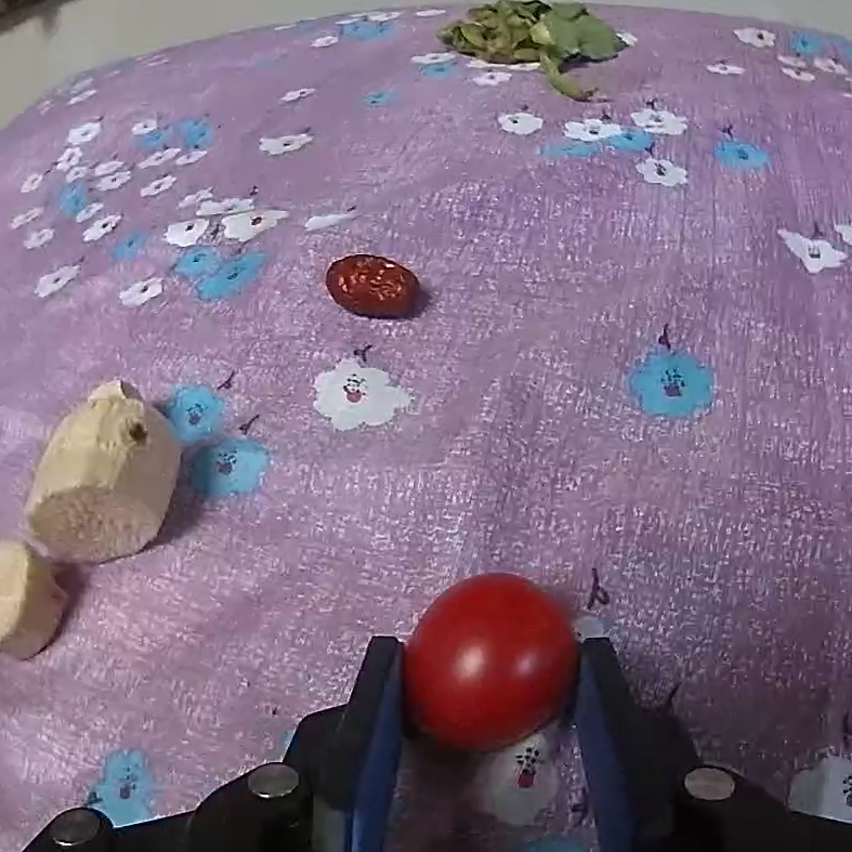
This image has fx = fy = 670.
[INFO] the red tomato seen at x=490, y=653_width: 2.9cm.
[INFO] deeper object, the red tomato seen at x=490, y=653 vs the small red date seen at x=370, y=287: The small red date.
